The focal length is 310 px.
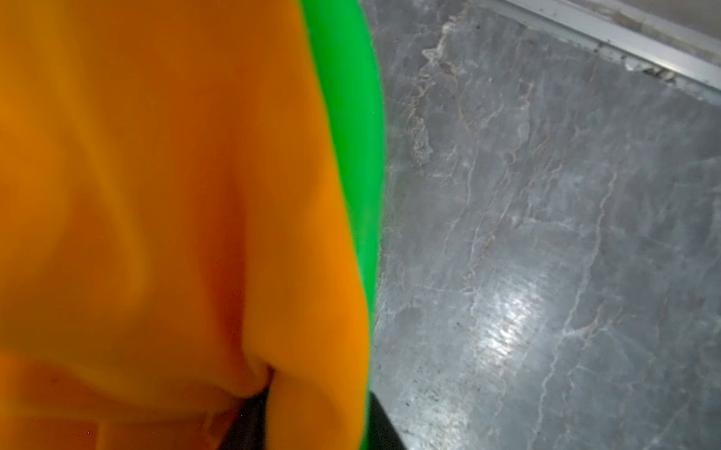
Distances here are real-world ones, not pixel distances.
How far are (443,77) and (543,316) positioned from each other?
4.59 inches

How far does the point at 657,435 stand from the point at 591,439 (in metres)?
0.026

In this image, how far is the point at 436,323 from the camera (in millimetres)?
162

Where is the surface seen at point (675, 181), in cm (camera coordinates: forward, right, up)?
(15.8, 13.3, 1.7)

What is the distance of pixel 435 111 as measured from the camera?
161mm

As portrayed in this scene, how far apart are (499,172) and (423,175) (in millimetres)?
35

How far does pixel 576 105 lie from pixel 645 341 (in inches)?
4.06

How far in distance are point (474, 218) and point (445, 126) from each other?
0.045 metres

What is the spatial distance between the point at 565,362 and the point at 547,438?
3.5cm

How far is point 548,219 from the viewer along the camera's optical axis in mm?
160

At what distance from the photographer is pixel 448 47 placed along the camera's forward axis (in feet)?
0.525

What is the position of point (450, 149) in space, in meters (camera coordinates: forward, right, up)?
(0.161, 0.042, 0.034)

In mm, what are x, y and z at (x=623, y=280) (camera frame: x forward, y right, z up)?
(160, 115, -23)

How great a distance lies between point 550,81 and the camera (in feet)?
0.522

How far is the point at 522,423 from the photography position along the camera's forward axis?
0.162 m

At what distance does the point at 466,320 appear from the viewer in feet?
0.530

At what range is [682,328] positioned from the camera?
159mm

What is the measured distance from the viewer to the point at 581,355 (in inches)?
6.33
